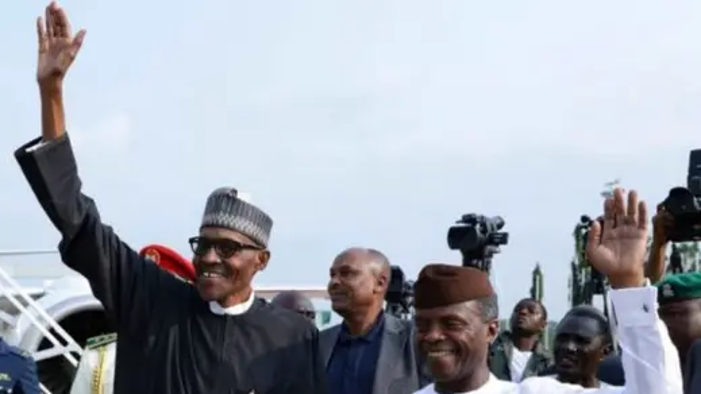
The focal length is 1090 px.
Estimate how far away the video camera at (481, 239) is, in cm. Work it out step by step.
Opposite edges: (446, 241), (508, 241)
Actual size ≈ 26.0 cm
Size in pixels = 508 − 446 = 62 px
Distance from the camera = focal length × actual size ÷ size in pixels = 1090 × 26.0 ÷ 62 = 457.1 cm
